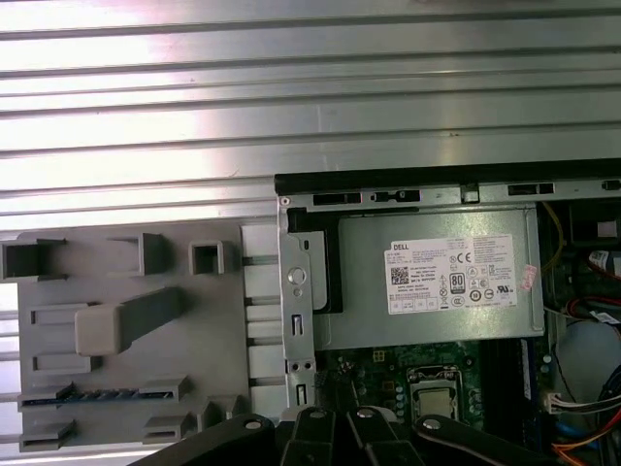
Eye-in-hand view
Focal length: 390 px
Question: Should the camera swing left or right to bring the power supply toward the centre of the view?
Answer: Right.

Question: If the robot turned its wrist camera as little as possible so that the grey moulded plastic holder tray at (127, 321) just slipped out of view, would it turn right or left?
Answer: Right.

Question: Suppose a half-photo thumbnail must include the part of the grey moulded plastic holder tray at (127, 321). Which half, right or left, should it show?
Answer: Left.

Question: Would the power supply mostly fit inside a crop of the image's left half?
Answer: No.

